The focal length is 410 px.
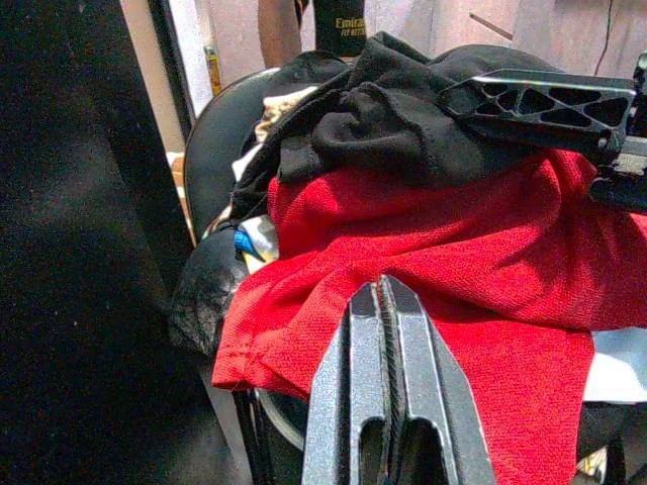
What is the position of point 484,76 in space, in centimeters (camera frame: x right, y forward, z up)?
(6.6, 16.6, 6.9)

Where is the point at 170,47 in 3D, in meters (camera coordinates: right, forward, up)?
(-0.364, 0.950, 0.458)

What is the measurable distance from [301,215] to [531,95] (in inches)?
5.01

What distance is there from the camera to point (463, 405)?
0.071 meters

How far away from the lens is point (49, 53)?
0.240m

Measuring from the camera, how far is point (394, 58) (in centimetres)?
19.4

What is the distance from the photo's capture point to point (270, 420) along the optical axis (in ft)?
1.109

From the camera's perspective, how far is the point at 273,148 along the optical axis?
0.243 m

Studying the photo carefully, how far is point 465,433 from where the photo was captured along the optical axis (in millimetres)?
67

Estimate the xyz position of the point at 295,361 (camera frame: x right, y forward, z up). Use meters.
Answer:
(-0.013, 0.178, -0.052)

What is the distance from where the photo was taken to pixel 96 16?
300 millimetres

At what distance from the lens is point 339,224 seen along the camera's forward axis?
0.229 metres

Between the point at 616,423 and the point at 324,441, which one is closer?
the point at 324,441

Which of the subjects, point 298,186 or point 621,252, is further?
point 298,186

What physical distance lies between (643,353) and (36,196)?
0.331 meters

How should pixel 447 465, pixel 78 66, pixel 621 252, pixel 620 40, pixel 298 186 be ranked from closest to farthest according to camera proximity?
pixel 447 465 < pixel 621 252 < pixel 298 186 < pixel 78 66 < pixel 620 40

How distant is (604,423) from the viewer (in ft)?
0.597

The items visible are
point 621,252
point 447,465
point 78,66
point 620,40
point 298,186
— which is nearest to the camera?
point 447,465

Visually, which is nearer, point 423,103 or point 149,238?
point 423,103

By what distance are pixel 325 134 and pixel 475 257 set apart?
98 millimetres

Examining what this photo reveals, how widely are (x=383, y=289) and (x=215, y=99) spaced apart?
44.3cm

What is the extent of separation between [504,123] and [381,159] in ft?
0.178
